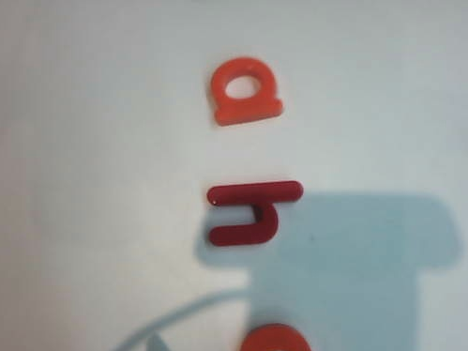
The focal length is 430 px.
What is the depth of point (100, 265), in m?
0.149
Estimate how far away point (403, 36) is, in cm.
14.4
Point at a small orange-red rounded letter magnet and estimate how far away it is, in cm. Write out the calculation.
Pixel: (264, 105)
Edge pixels: (240, 57), (250, 120)
Size in the image = √((250 - 240)² + (120 - 57)²) = 64 px
Physical size ≈ 2.2 cm
Distance from the camera = focal length × physical size / size in the image = 430 × 2.2 / 64 = 14.8 cm
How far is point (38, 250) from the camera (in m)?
0.152
